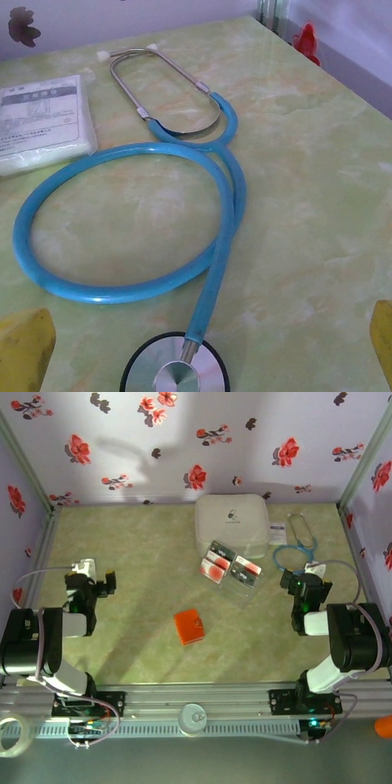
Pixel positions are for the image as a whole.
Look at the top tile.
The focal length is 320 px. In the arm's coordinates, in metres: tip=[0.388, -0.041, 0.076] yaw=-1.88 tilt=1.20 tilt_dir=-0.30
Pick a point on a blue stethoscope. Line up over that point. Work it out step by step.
Blue stethoscope: pixel (220, 188)
Where the gripper would land: (215, 376)
Gap right in the picture ≈ 0.006 m
Gap up in the picture ≈ 0.105 m
Picture right, in the arm's axes = (cos(yaw), sin(yaw)) = (cos(-1.88), sin(-1.88)) = (-0.304, -0.953)
Picture up, in the arm's axes = (-sin(yaw), cos(yaw)) = (0.953, -0.304)
Move = gap right × picture right + gap up × picture up = 0.006 × (-0.304, -0.953) + 0.105 × (0.953, -0.304) = (0.098, -0.038) m
New position = tip + move = (0.388, -0.041) + (0.098, -0.038) = (0.486, -0.079) m
Length of the move = √(0.098² + (-0.038)²) = 0.105 m
Lined up to begin with (within 0.02 m)? 0.105 ≥ 0.02, so no
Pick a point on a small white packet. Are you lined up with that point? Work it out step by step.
Small white packet: pixel (41, 122)
Where the gripper would land: (215, 376)
Gap right in the picture ≈ -0.124 m
Gap up in the picture ≈ 0.165 m
Picture right, in the arm's axes = (cos(yaw), sin(yaw)) = (cos(-1.88), sin(-1.88)) = (-0.304, -0.953)
Picture up, in the arm's axes = (-sin(yaw), cos(yaw)) = (0.953, -0.304)
Move = gap right × picture right + gap up × picture up = -0.124 × (-0.304, -0.953) + 0.165 × (0.953, -0.304) = (0.195, 0.068) m
New position = tip + move = (0.388, -0.041) + (0.195, 0.068) = (0.583, 0.027) m
Length of the move = √(0.195² + 0.068²) = 0.207 m
Lined up (within 0.02 m)? 0.207 ≥ 0.02, so no
